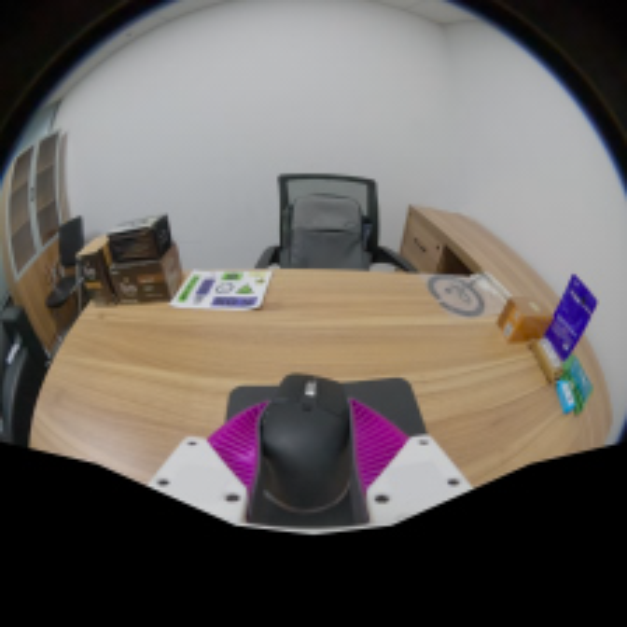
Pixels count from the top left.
[request] distance from camera to the spot at 174,146 in centimeters? Return JSON.
[reply] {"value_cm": 113.1}
[request] How far from the camera would you say the spot at 205,482 is in centimeters? Return JSON.
[reply] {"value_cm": 6.7}
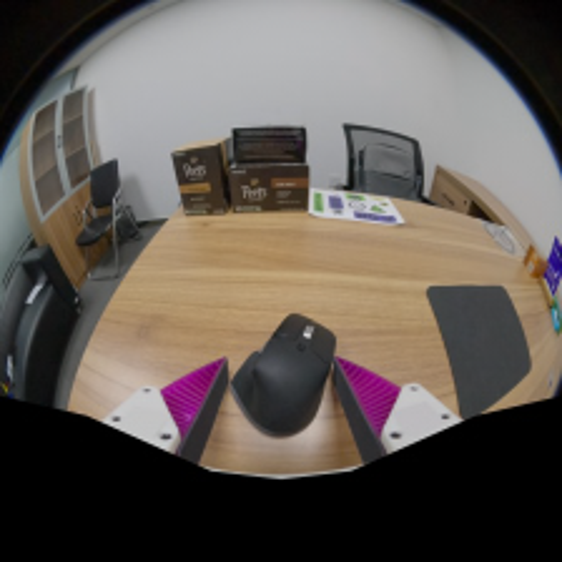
[request] distance from camera to the spot at 314,297 in centimeters? Return JSON.
[reply] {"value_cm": 26.6}
[request] How far from the camera would you say the spot at 259,249 is in centimeters? Return JSON.
[reply] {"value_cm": 33.3}
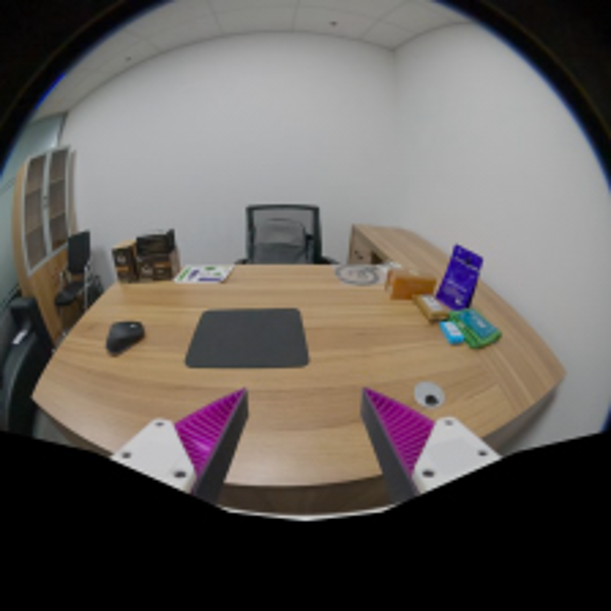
[request] distance from camera to the spot at 203,421 in centimeters? Return JSON.
[reply] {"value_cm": 10.8}
[request] How far from the camera would you say the spot at 156,222 is in centimeters? Return JSON.
[reply] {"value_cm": 170.4}
